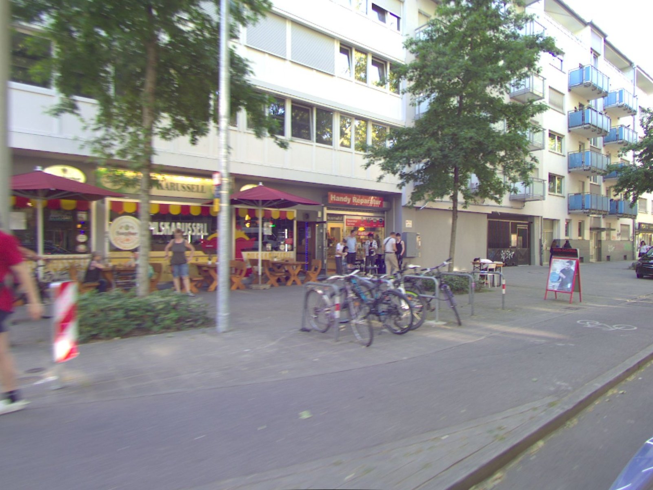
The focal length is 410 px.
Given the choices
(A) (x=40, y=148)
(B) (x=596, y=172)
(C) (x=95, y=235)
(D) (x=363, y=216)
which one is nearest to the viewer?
(A) (x=40, y=148)

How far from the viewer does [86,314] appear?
6.04 m

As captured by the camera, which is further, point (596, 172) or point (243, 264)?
point (596, 172)

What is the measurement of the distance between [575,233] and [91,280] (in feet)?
96.1

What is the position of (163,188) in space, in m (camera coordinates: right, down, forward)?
(-4.94, -1.66, 12.37)

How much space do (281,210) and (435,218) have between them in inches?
306

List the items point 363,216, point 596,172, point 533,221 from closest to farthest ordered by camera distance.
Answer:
point 363,216, point 533,221, point 596,172

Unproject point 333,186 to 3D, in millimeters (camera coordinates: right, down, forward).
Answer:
(290, -2265, 16294)

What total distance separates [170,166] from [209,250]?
2870 mm

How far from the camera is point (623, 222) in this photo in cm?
3352

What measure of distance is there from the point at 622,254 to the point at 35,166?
3970 centimetres

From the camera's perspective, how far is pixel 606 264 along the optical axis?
85.0 ft

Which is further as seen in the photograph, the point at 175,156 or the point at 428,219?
the point at 428,219

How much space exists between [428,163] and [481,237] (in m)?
11.0

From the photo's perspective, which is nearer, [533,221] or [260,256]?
[260,256]

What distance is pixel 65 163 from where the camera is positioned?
35.8 feet

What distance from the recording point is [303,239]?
16656 millimetres

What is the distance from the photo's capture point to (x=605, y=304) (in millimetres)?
9685

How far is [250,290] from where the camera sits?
38.1ft

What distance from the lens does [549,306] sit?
9112 mm

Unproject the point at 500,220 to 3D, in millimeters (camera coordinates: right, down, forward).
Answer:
(11733, -1587, 27088)

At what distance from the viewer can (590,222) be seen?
96.6 feet

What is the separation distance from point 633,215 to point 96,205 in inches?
1624
